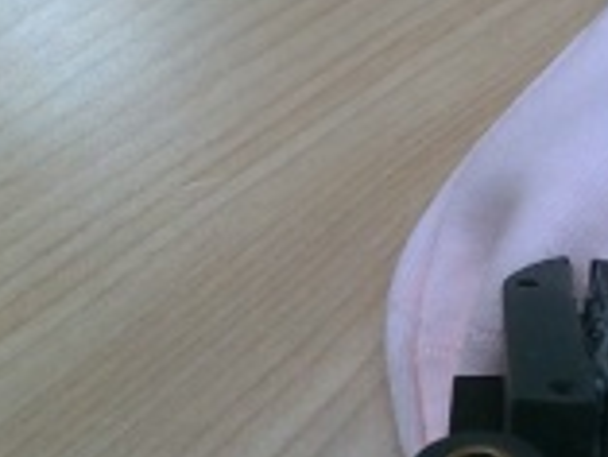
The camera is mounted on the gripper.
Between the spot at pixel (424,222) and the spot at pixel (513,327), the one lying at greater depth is the spot at pixel (424,222).
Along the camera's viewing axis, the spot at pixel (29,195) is 6 in out.
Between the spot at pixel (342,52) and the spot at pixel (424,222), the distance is 2 in.
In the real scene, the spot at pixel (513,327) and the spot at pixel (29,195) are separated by 4 in, point to point.
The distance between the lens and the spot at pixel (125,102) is 6 in.
